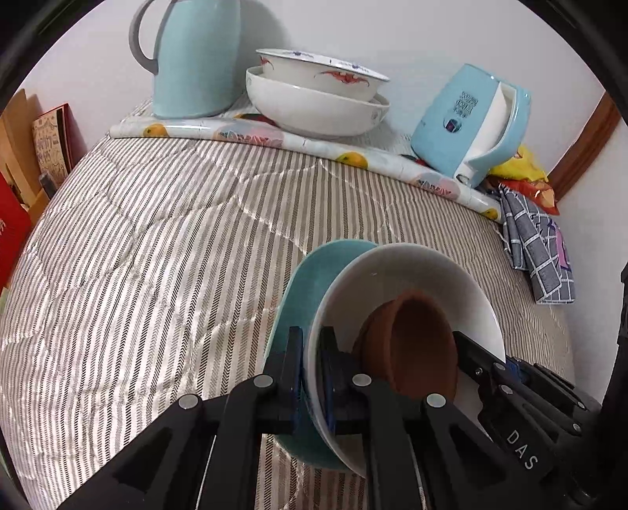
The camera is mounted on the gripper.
[request] what's the gap in depth from the teal plate near (309, 274) to the fruit-print mat near (251, 133)
[reply] 100 millimeters
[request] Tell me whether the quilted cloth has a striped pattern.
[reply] Yes, it is striped.
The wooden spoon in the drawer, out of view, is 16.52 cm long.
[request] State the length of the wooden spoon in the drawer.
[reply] The wooden spoon in the drawer is 16.52 cm long.
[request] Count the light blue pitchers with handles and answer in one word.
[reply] Two
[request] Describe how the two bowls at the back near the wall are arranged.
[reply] They are stacked one inside the other.
